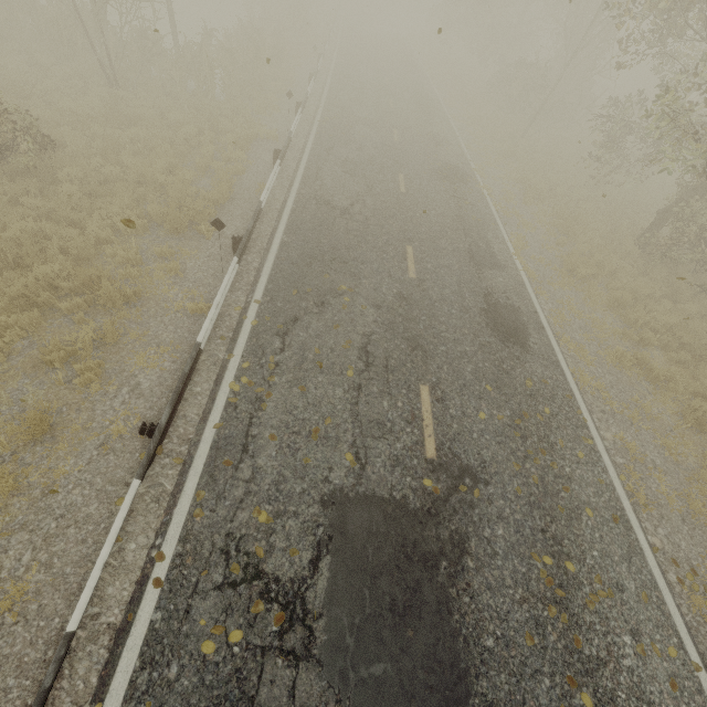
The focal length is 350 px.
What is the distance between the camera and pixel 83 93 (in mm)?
12812

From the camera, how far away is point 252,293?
7895 mm

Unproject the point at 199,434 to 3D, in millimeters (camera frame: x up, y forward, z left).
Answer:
(-1283, 5586, 2435)

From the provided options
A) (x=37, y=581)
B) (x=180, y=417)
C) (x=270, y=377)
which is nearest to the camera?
(x=37, y=581)

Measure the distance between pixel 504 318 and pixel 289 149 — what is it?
10478mm

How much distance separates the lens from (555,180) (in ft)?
54.1

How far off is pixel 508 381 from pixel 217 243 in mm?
7725

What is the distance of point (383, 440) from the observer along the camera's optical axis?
5980 mm

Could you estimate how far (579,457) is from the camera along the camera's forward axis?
262 inches

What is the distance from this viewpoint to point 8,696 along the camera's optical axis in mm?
3580

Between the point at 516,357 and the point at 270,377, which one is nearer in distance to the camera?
the point at 270,377

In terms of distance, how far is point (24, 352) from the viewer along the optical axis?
6.08m

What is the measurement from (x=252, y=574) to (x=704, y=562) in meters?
7.42

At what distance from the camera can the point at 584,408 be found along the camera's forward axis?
758 cm

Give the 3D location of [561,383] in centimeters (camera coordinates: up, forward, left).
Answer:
(-68, 789, -465)

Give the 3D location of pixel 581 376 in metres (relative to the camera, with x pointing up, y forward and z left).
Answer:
(-0.53, 8.25, -5.32)

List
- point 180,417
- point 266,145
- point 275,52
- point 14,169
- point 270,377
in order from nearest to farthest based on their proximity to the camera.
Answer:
point 180,417, point 270,377, point 14,169, point 266,145, point 275,52

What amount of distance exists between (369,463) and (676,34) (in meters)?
15.6

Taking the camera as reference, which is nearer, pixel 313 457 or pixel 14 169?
pixel 313 457

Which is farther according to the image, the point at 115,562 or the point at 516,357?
the point at 516,357

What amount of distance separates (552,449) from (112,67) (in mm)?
18981

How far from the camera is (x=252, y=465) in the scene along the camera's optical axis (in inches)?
210
